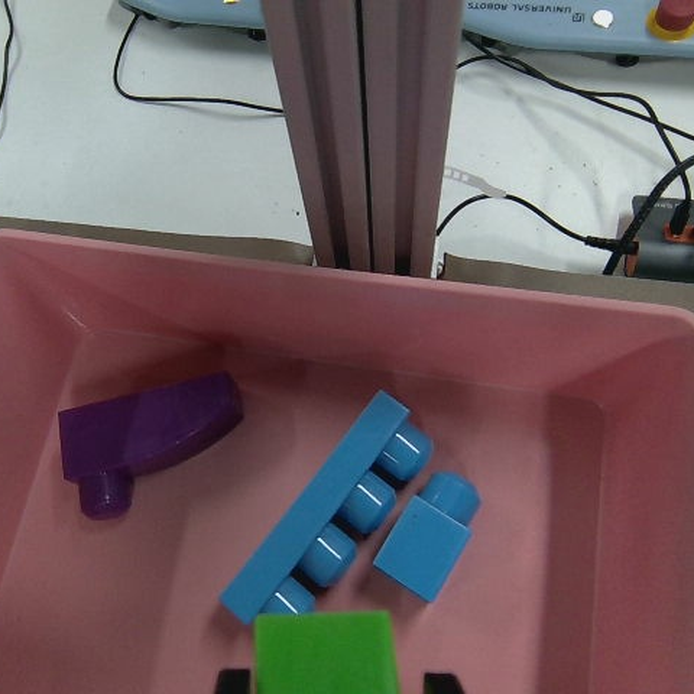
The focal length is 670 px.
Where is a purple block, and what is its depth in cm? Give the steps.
Position in the image: (117, 440)
Opposite edges: (64, 469), (232, 428)
Size in pixels = sqrt((232 - 64)^2 + (469 - 428)^2) = 173 px
Real size: about 9.0 cm
Depth = focal length * real size / size in pixels = 670 * 9.0 / 173 = 34.9 cm
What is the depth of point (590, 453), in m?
0.340
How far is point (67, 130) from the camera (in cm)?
61.1
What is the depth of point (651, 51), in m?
0.511
